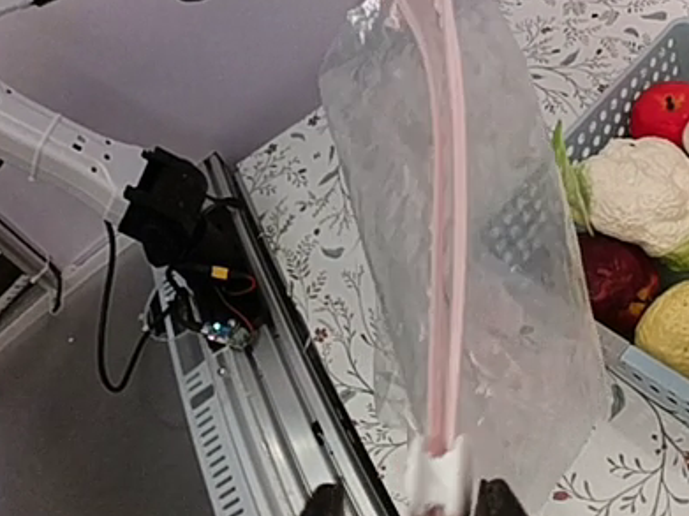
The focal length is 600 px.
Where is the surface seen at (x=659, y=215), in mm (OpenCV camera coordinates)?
(199, -24, 343)

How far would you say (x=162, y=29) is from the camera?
66.3 cm

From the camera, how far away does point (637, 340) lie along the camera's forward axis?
13.48 inches

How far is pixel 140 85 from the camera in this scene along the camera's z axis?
0.694 meters

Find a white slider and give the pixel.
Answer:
[439, 474]

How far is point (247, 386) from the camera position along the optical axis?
21.06 inches

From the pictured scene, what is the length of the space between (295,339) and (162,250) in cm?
14.9

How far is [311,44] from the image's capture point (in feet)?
2.458

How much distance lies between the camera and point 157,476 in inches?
20.48

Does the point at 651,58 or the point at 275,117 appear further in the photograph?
the point at 275,117

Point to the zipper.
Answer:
[436, 166]

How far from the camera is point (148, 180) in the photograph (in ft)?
1.751

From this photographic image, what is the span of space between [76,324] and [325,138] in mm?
395

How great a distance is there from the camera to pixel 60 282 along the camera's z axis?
786mm

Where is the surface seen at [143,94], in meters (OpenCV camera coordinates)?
(-0.253, -0.198, 0.702)

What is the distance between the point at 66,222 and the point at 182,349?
298 mm

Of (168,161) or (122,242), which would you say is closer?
(168,161)

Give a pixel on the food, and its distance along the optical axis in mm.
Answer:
(656, 191), 343 mm

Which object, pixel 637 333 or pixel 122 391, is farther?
pixel 122 391

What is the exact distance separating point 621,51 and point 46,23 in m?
0.645
